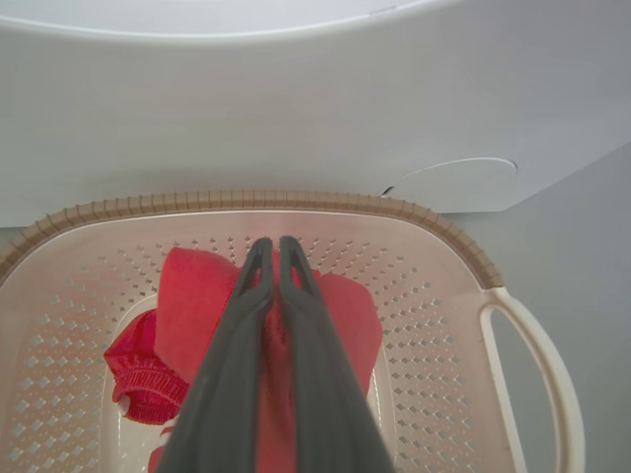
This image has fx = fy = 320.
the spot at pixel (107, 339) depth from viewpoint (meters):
0.271
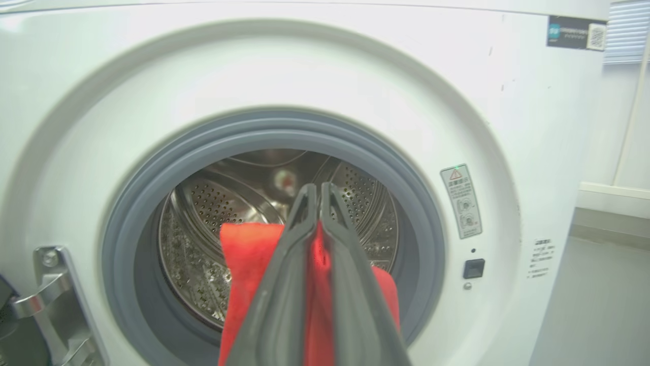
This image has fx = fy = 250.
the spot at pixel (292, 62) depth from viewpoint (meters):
0.195
